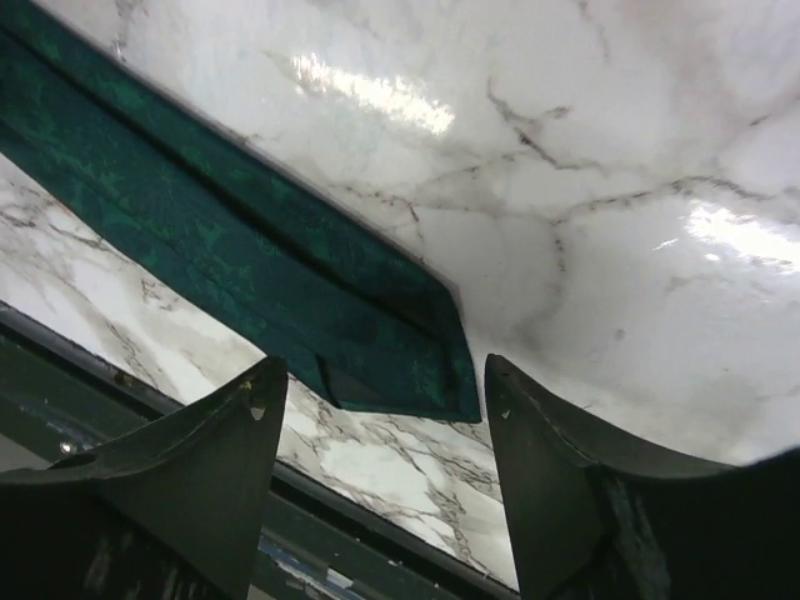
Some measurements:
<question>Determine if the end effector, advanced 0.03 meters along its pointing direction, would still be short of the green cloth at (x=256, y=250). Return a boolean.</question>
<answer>True</answer>
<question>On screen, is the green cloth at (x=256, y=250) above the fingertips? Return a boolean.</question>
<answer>True</answer>
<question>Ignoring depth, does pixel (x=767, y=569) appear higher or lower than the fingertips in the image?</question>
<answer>Lower</answer>
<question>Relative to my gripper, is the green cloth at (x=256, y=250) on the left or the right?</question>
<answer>left</answer>
